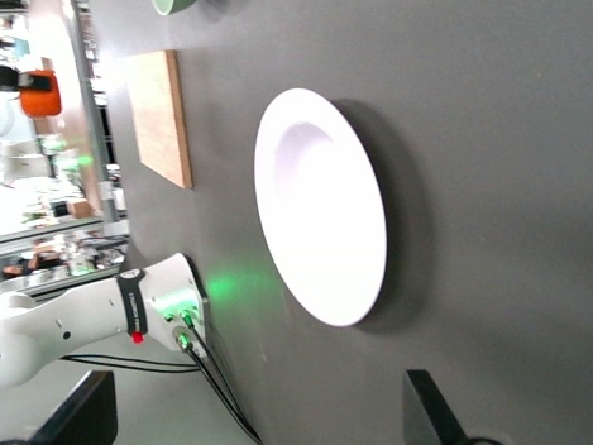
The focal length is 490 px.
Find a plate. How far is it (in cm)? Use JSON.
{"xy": [319, 199], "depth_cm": 48.0}
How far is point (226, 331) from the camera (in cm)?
86.8
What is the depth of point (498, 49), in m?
0.282
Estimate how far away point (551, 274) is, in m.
0.282
